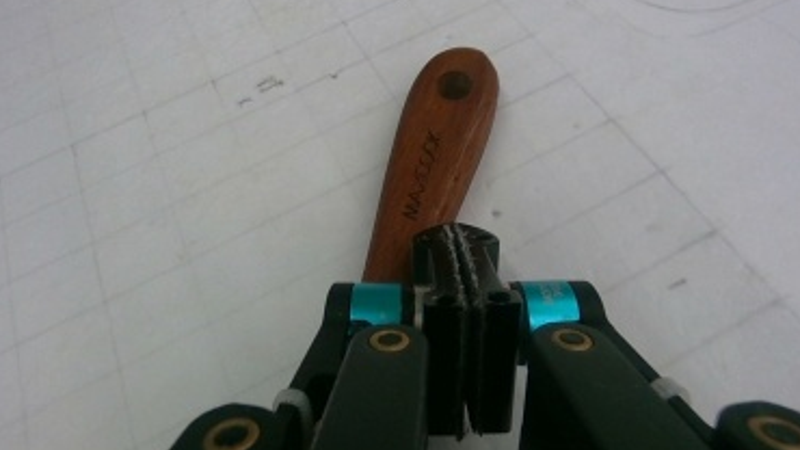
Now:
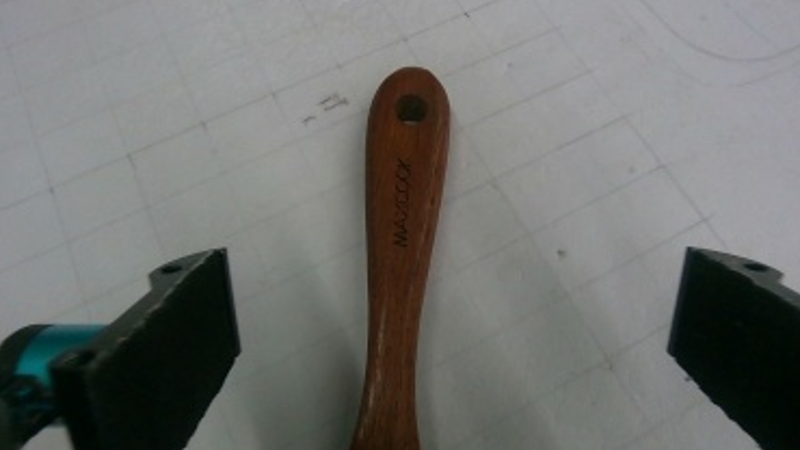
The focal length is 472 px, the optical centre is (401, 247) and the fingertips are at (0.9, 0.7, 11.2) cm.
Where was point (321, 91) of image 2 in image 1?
[258, 75]
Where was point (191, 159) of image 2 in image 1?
[128, 144]
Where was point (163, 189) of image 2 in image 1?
[98, 173]
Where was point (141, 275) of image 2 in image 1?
[65, 254]
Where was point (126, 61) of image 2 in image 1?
[83, 64]
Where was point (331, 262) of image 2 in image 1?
[251, 234]
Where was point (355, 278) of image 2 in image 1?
[276, 248]
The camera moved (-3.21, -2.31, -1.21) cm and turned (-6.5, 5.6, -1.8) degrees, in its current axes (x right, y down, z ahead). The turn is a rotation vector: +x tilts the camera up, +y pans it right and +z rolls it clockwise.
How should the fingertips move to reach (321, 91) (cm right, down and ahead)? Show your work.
In image 1: (258, 75)
Lens distortion: small
Corrected for the turn = (258, 75) rotated by (6.5, -5.6, 1.8) degrees = (204, -2)
Disparity in x = 204 - 321 = -117 px
Pixels from centre = 204 - 401 = -197 px
Depth = (focal length * move right - pixels from centre * move ahead) / disparity = (472 * (-3.21) - (-197) * (-1.21)) / (-117) = (-1515.12 - 238.37) / (-117) = -1753.49 / (-117) = 15.0 cm
Right of the camera = (x - centre x) * depth / focal length = (321 - 401) * 15.0 / 472 = -2.5 cm
Down from the camera = (y - centre y) * depth / focal length = (91 - 247) * 15.0 / 472 = -5.0 cm
Offset = (right, down, depth) - fingertips = (-2.5, -5.0, 15.0) - (0.9, 0.7, 11.2) = (-3.4, -5.7, 3.8) cm
Between the fingers? no
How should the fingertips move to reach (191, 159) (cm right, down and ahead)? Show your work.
In image 1: (128, 144)
Lens distortion: small
Corrected for the turn = (128, 144) rotated by (6.5, -5.6, 1.8) degrees = (56, 67)
Disparity in x = 56 - 191 = -135 px
Pixels from centre = 56 - 401 = -345 px
Depth = (focal length * move right - pixels from centre * move ahead) / disparity = (472 * (-3.21) - (-345) * (-1.21)) / (-135) = (-1515.12 - 417.45) / (-135) = -1932.57 / (-135) = 14.3 cm
Right of the camera = (x - centre x) * depth / focal length = (191 - 401) * 14.3 / 472 = -6.4 cm
Down from the camera = (y - centre y) * depth / focal length = (159 - 247) * 14.3 / 472 = -2.7 cm
Offset = (right, down, depth) - fingertips = (-6.4, -2.7, 14.3) - (0.9, 0.7, 11.2) = (-7.3, -3.4, 3.1) cm
Between the fingers? no
